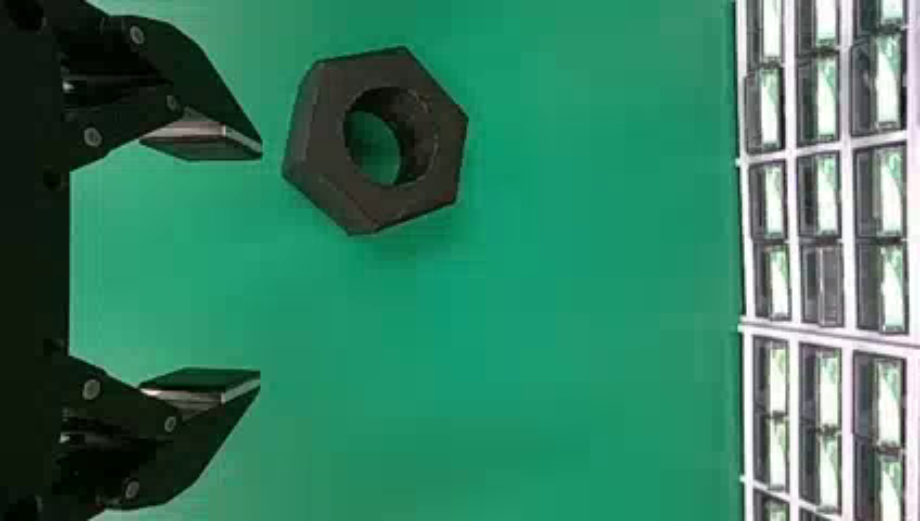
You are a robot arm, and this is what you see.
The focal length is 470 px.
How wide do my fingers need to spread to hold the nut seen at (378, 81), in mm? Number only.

88

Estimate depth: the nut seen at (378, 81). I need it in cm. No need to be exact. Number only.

23

